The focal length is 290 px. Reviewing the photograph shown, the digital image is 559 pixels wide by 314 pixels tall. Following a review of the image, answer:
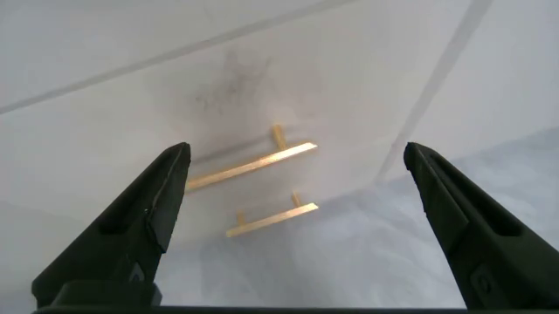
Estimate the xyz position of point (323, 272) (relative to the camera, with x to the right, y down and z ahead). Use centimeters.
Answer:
(10.1, 25.7, 62.7)

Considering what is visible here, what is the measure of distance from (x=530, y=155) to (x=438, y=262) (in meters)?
0.322

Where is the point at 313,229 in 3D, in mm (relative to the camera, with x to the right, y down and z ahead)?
(82, 171, 663)

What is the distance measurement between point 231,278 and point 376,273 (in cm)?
32.0

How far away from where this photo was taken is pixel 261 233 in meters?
0.670

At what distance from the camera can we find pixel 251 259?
0.652 meters

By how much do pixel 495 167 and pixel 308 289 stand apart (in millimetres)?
498

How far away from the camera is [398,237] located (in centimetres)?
63.1

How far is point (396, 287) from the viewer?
598 mm

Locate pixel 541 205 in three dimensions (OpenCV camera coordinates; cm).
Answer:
(55.3, 10.4, 59.4)

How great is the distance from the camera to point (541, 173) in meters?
0.618

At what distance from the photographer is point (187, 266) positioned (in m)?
0.669

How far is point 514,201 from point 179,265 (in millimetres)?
758

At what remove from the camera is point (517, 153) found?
64.3 cm

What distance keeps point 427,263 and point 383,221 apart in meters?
0.120

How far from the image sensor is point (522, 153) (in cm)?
64.1

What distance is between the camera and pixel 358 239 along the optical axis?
0.643 metres

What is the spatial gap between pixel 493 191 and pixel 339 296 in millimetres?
407
